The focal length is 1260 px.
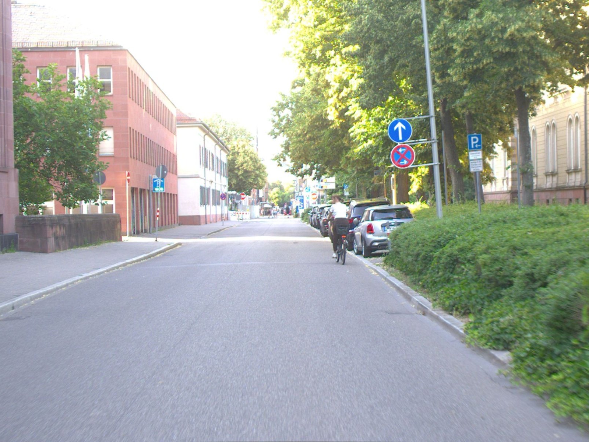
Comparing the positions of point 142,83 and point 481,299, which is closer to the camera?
point 481,299

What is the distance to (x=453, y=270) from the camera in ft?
64.0

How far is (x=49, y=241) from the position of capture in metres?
37.3

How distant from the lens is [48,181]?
46.7m

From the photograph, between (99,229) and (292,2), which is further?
(292,2)

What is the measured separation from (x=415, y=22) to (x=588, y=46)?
583 centimetres

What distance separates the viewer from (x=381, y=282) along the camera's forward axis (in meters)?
25.3

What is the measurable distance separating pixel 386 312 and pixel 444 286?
5.76 feet

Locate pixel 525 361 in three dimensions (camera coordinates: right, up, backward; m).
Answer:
(2.04, -1.23, -11.12)

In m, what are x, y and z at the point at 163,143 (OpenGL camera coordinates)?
(-7.93, 4.68, -76.58)

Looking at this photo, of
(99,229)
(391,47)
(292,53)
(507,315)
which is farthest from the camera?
(292,53)

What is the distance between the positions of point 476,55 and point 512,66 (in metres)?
0.92

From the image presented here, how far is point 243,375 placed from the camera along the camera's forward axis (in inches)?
447

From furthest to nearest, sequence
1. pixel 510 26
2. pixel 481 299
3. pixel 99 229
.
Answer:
1. pixel 99 229
2. pixel 510 26
3. pixel 481 299

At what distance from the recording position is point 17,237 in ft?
116

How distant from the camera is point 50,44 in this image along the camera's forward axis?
6315 centimetres

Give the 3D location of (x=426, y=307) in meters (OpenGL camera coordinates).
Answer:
(2.03, -1.32, -19.42)

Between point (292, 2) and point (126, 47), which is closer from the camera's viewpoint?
point (292, 2)

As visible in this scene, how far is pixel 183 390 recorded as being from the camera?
34.0 feet

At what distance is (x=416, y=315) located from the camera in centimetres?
1840

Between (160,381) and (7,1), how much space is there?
90.0 ft

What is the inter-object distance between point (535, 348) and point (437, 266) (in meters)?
10.8

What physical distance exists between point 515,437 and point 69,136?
3596cm
